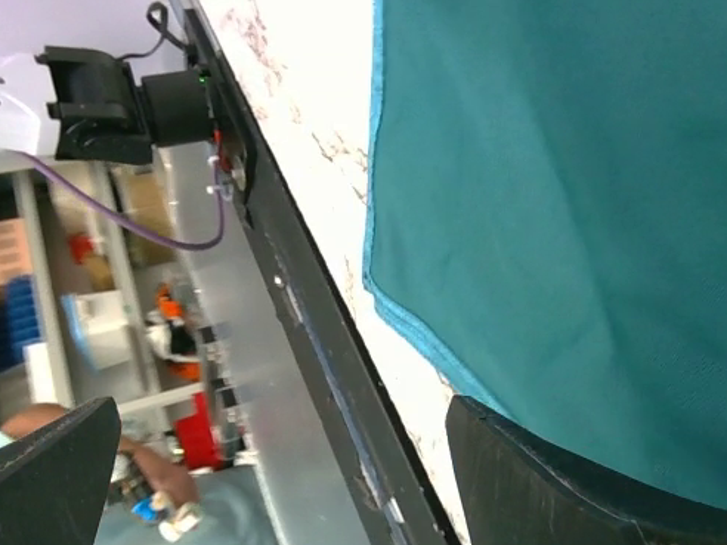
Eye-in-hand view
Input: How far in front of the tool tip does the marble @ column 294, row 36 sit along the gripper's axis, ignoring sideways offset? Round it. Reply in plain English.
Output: I'd say 26 cm.
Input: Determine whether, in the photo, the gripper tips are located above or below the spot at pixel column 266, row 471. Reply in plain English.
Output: The gripper tips appear above the spot at pixel column 266, row 471 in the photo.
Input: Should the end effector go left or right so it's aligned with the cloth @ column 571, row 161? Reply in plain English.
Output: Easy: right.
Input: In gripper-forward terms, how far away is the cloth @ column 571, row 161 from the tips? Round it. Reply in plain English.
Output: Around 6 cm forward.
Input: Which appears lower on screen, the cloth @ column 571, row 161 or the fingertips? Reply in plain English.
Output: In the image, the fingertips appear lower than the cloth @ column 571, row 161.
